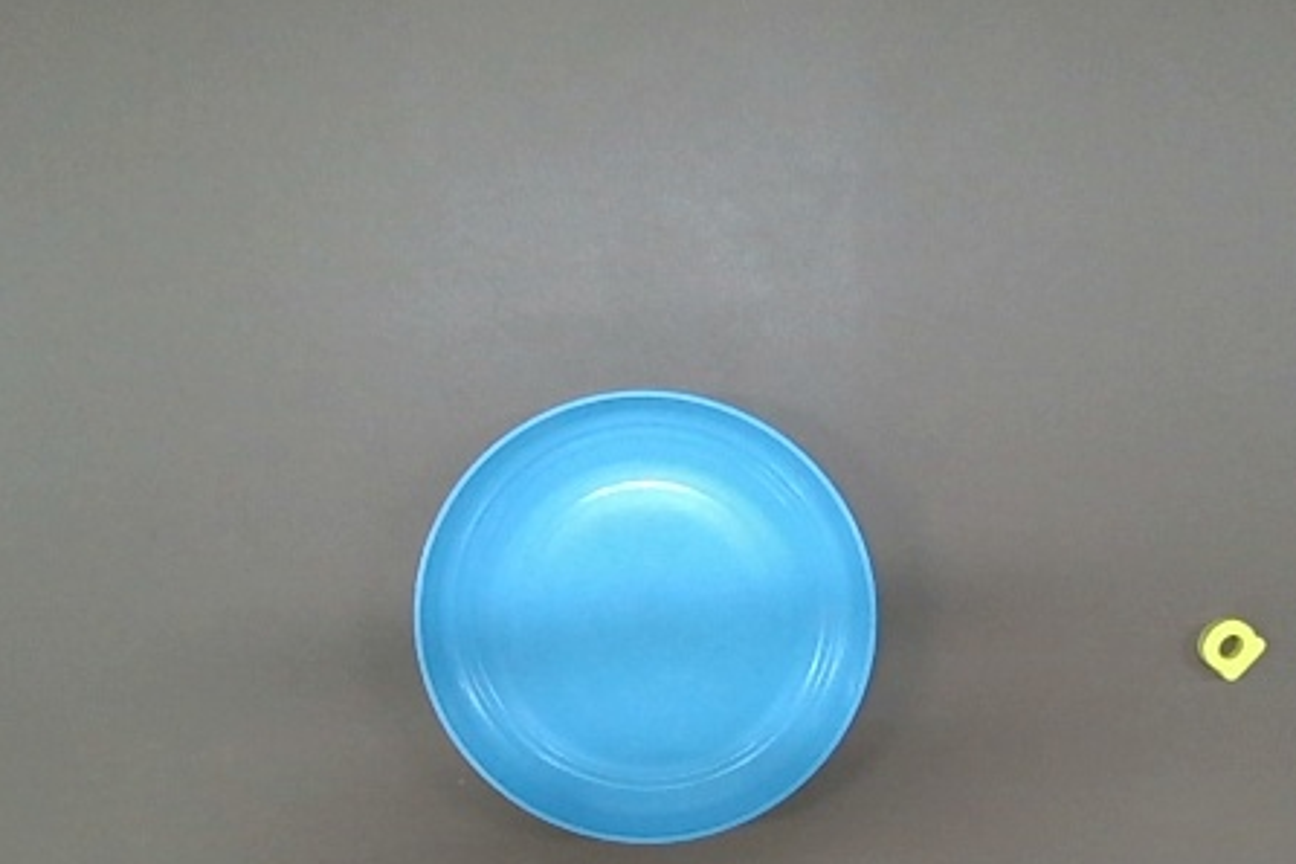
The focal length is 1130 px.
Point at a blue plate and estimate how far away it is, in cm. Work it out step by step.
Position in the image: (648, 598)
Edge pixels: (416, 617), (874, 617)
Size in pixels = 874 - 416 = 458 px
Physical size: about 19.6 cm
Depth = focal length * physical size / size in pixels = 1130 * 19.6 / 458 = 48.4 cm
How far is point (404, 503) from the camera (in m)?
0.49
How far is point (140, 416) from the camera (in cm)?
48.5
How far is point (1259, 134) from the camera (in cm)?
47.5
